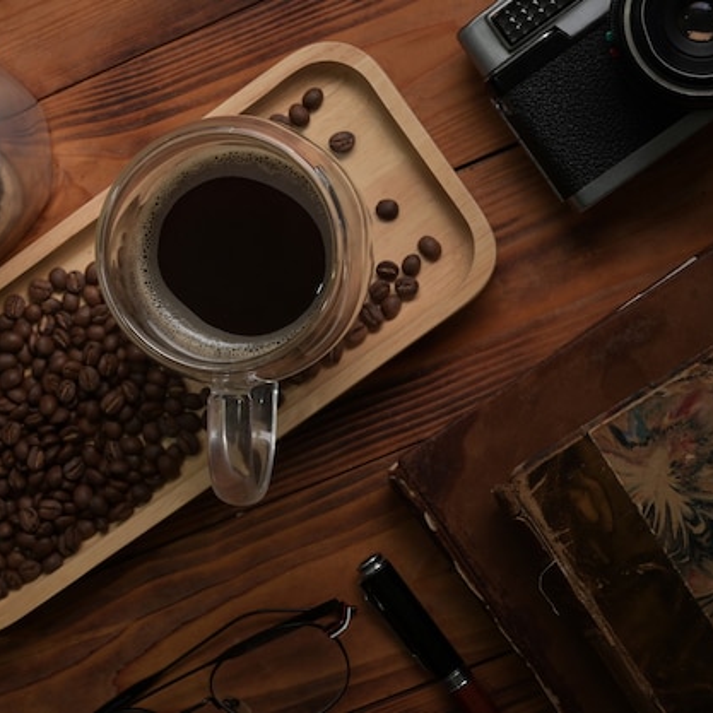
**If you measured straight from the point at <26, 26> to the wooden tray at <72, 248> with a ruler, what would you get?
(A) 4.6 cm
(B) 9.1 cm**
(B)

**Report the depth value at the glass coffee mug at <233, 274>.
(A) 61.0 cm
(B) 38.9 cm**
(A)

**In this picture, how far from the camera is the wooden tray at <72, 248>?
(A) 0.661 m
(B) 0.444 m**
(A)

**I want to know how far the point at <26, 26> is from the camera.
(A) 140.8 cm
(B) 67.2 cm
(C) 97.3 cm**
(B)

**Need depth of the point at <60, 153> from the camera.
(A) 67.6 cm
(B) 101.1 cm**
(A)

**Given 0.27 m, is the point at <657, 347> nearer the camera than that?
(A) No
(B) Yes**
(A)

